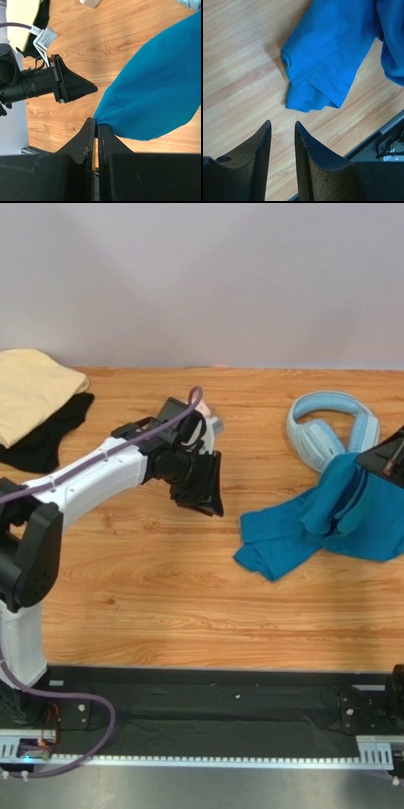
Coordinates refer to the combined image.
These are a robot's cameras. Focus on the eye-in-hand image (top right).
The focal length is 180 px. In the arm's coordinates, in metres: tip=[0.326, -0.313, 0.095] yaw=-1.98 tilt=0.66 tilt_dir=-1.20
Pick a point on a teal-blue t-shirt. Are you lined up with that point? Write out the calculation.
Teal-blue t-shirt: pixel (328, 54)
Spot straight below the gripper: (248, 91)
Gap right in the image ~ 0.102 m
Gap up in the image ~ 0.039 m
Image right, in the arm's axes = (cos(yaw), sin(yaw)) = (cos(-1.98), sin(-1.98)) = (-0.398, -0.917)
Image up, in the arm's axes = (-sin(yaw), cos(yaw)) = (0.917, -0.398)
Move = gap right * image right + gap up * image up = 0.102 * (-0.398, -0.917) + 0.039 * (0.917, -0.398) = (-0.005, -0.109) m
Goal = tip + move = (0.326, -0.313) + (-0.005, -0.109) = (0.321, -0.422) m
Distance to move = sqrt((-0.005)**2 + (-0.109)**2) = 0.109 m
Lined up (within 0.02 m)? 0.109 >= 0.02, so no
